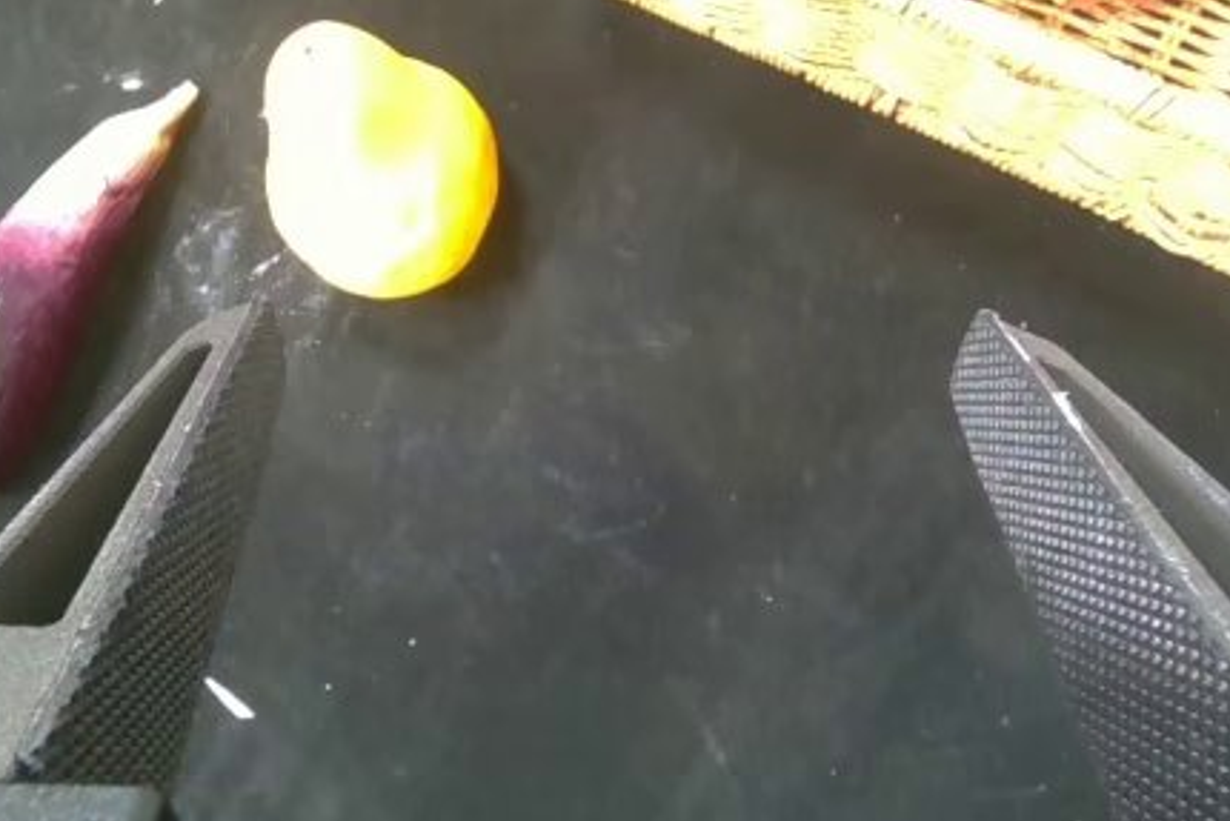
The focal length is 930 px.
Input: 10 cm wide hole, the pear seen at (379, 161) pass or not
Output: Yes.
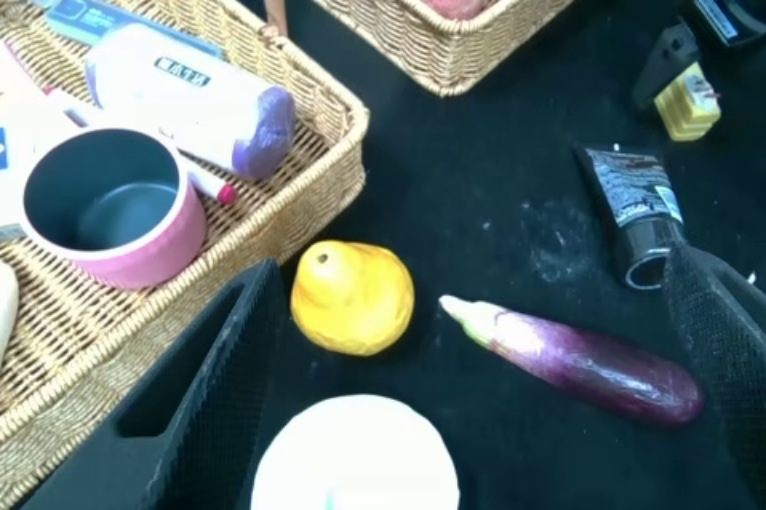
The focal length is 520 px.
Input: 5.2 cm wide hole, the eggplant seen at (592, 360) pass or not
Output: Yes.
